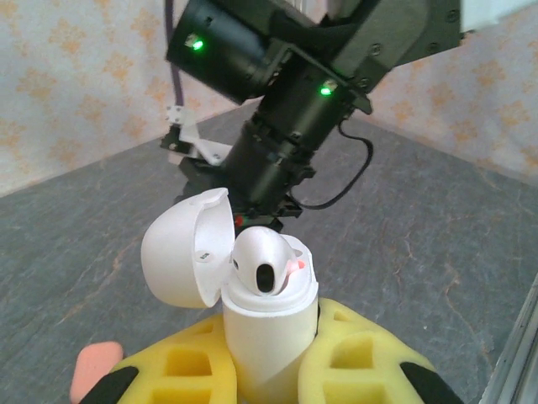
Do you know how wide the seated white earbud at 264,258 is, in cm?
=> 1.2
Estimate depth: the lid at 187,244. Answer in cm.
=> 6.3
